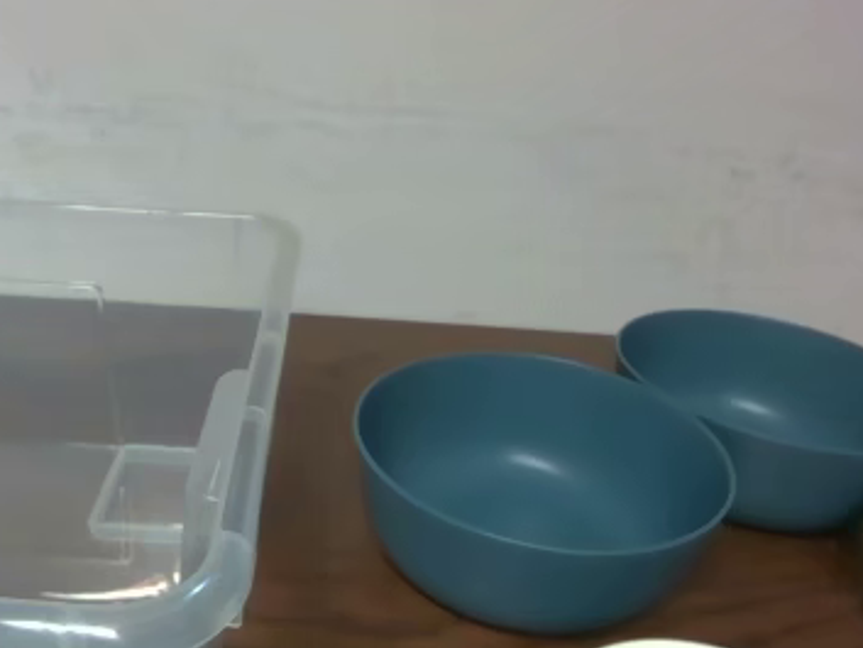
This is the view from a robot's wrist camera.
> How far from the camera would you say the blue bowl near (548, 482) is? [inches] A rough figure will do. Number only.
17
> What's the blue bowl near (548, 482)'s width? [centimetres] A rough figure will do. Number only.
15
